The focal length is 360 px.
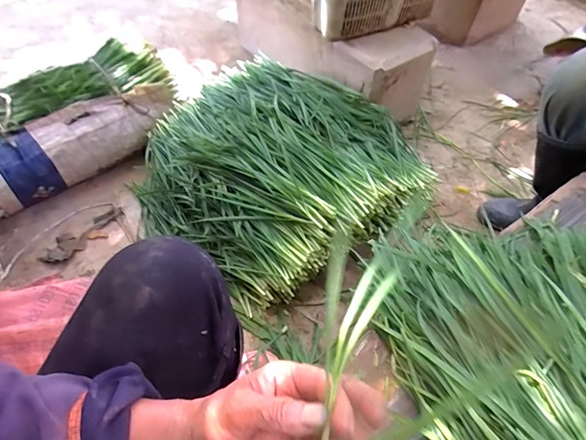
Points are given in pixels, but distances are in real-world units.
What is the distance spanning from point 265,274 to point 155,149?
57.6 centimetres

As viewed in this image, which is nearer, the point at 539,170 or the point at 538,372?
the point at 538,372

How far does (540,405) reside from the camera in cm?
39.6

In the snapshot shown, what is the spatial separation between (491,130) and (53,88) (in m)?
1.481

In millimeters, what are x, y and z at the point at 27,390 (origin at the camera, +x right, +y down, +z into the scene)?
(-213, 137, 288)

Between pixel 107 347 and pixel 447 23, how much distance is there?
6.328 ft

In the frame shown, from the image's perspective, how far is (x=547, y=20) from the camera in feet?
6.154

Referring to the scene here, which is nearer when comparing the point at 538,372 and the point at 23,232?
the point at 538,372

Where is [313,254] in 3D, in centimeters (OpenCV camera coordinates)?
(4.4, 7.4, 78.1)

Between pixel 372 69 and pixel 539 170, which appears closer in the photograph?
pixel 539 170

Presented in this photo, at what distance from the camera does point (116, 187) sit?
1102 mm

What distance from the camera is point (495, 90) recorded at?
1513 millimetres

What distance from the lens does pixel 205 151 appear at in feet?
2.921

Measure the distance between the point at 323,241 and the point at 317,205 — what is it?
0.259ft

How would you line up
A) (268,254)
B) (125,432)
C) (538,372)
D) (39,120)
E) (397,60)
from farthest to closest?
(397,60), (39,120), (268,254), (538,372), (125,432)

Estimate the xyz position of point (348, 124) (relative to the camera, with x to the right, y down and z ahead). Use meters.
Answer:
(0.147, -0.253, 0.942)

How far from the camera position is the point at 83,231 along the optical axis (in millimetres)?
1014

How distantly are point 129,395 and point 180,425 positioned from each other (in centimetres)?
5.6

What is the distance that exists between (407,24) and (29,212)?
1290mm

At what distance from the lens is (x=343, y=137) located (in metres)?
0.901

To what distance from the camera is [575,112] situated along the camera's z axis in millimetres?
691

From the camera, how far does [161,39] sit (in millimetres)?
1961

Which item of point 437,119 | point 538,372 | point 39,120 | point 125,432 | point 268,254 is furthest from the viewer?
point 437,119
